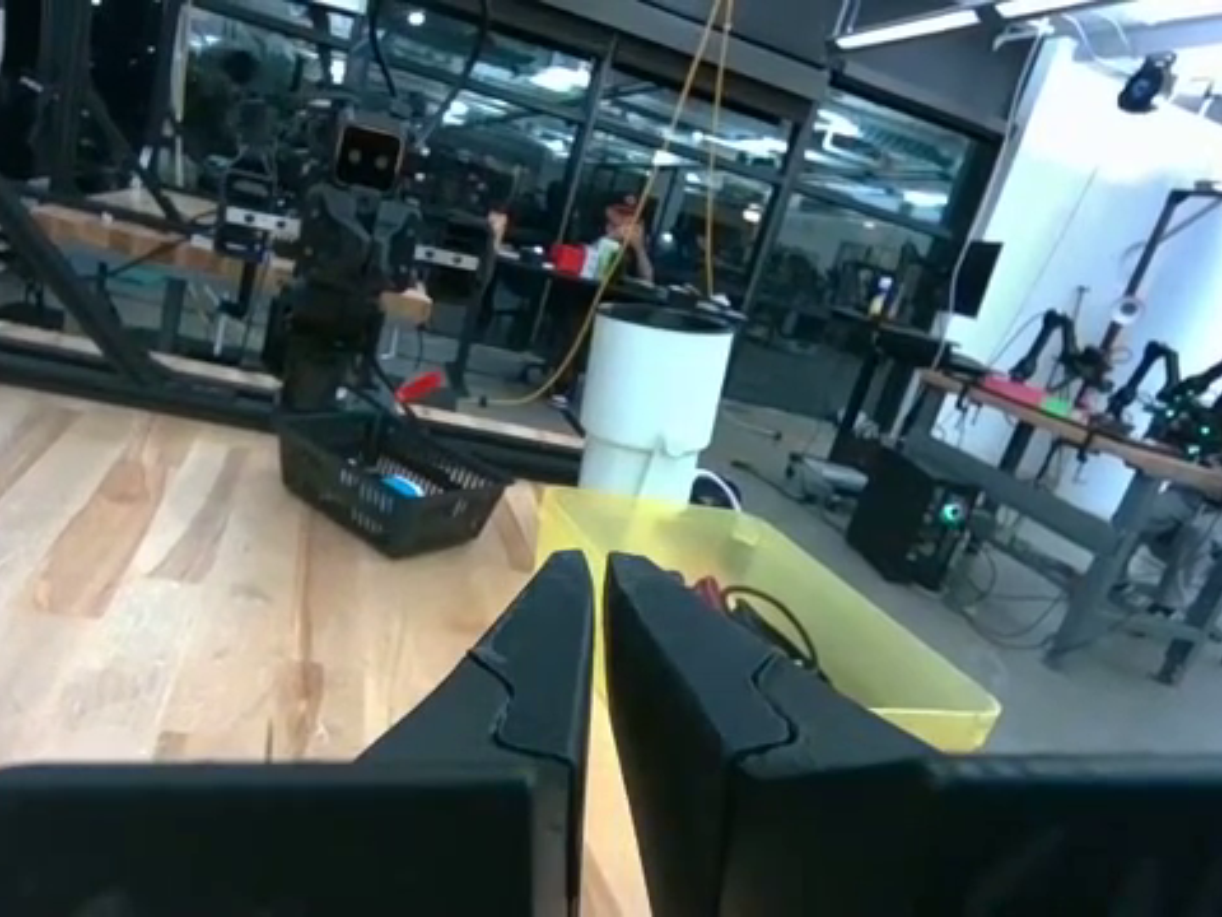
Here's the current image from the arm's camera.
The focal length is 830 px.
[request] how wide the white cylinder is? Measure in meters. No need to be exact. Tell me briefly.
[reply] I'd estimate 0.10 m.
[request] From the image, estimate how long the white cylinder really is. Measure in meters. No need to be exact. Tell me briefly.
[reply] Looks like 0.15 m.
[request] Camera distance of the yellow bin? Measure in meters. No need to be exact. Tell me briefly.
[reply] That's 0.49 m.
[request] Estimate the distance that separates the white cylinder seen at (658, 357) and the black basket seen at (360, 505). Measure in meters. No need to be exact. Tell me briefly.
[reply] roughly 0.23 m
